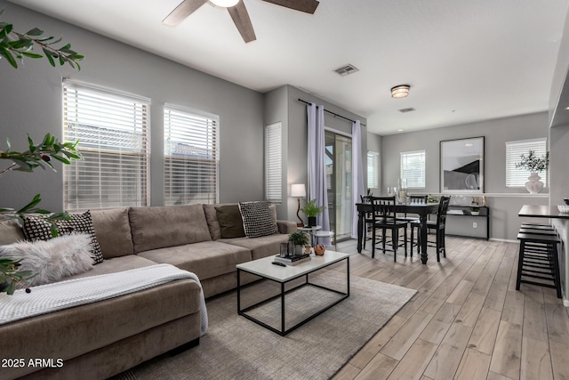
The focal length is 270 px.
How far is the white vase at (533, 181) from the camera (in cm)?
420.3
